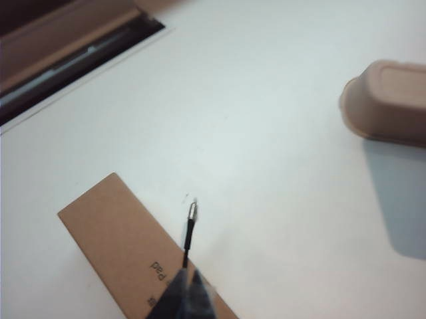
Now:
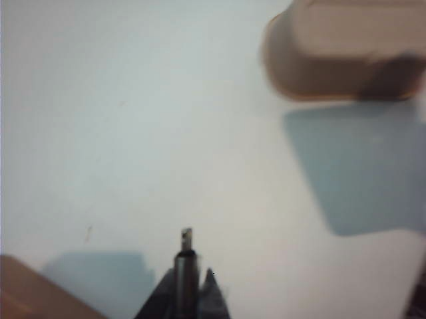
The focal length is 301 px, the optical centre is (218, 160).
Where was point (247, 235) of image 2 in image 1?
[311, 234]
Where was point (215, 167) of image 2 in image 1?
[291, 177]
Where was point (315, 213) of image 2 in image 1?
[377, 230]
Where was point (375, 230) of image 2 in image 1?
out of view
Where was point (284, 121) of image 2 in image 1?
[356, 152]
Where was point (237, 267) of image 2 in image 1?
[298, 258]
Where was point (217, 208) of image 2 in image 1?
[288, 208]
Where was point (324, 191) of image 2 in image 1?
[387, 213]
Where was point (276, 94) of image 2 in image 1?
[351, 132]
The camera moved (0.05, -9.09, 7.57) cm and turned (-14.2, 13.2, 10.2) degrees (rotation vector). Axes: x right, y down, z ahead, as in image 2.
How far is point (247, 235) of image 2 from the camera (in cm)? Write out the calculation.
In image 1: (311, 234)
Lens distortion: small
Without the rotation = (311, 234) rotated by (14.2, -13.2, -10.2) degrees = (242, 146)
Shift in y = 146 - 235 = -89 px
Pixels from centre = 146 - 160 = -14 px
Depth = (focal length × move down - pixels from centre × move ahead) / shift = (301 × (-9.09) - (-14) × 7.57) / (-89) = (-2736.09 - (-105.98)) / (-89) = -2630.11 / (-89) = 29.6 cm
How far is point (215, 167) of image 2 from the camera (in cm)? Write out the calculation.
In image 1: (291, 177)
Lens distortion: small
Without the rotation = (291, 177) rotated by (14.2, -13.2, -10.2) degrees = (216, 95)
Shift in y = 95 - 167 = -72 px
Pixels from centre = 95 - 160 = -65 px
Depth = (focal length × move down - pixels from centre × move ahead) / shift = (301 × (-9.09) - (-65) × 7.57) / (-72) = (-2736.09 - (-492.05)) / (-72) = -2244.04 / (-72) = 31.2 cm
